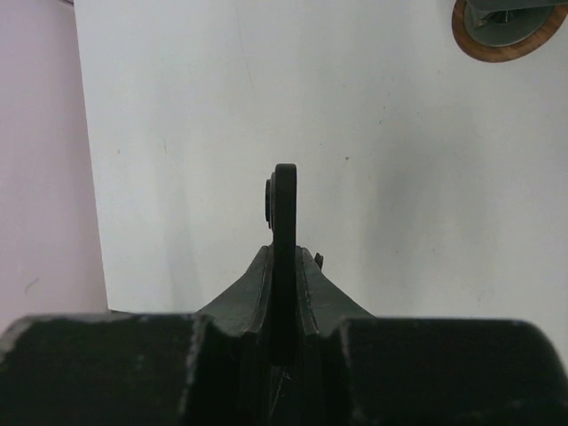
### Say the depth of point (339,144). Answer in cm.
42.7 cm

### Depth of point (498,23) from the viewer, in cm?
31.8 cm

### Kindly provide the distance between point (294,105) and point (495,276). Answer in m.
0.309 m

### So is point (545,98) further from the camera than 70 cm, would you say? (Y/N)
N

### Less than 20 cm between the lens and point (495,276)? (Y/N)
N

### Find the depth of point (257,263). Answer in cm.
12.2 cm

